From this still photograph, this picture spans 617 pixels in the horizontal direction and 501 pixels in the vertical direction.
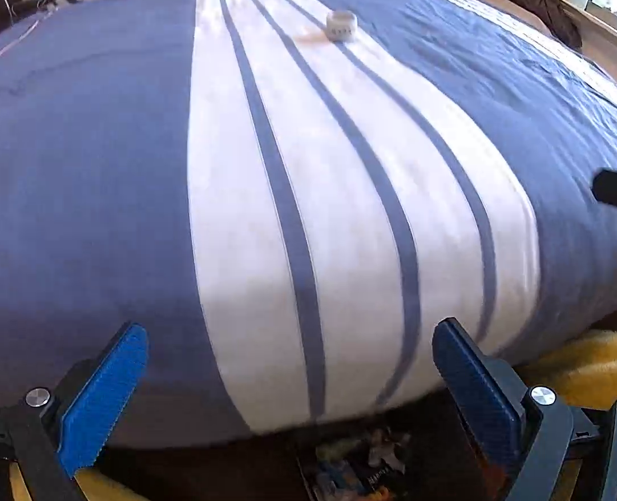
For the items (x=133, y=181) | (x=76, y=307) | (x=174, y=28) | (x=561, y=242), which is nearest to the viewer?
(x=76, y=307)

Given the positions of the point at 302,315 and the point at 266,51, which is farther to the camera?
the point at 266,51

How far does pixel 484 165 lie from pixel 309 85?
14.2 cm

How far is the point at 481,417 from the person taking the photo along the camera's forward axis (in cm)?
7.5

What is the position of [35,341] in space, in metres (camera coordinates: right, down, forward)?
(-0.137, 0.049, 0.134)

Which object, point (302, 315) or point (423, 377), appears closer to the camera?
point (302, 315)

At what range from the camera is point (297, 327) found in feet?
0.530

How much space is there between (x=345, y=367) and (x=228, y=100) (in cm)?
19.1

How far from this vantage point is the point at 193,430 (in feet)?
0.645

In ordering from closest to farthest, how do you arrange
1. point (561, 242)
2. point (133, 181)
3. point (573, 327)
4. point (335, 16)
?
point (133, 181), point (561, 242), point (573, 327), point (335, 16)

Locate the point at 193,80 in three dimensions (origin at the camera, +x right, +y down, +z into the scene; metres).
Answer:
(-0.093, -0.138, 0.251)

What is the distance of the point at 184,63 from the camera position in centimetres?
27.6

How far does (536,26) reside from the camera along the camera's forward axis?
83.6 centimetres

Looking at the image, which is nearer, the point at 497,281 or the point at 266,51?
the point at 497,281

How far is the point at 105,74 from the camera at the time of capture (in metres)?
0.264

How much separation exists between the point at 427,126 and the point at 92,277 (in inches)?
8.58

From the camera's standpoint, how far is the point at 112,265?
147 mm

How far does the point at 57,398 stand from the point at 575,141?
37.4 cm

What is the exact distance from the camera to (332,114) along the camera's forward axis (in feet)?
0.721

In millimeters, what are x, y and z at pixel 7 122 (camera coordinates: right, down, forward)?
(-273, -111, 215)

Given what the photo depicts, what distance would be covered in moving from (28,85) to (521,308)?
0.500 metres

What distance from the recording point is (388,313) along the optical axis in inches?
6.73

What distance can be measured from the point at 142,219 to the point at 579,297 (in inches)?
12.21
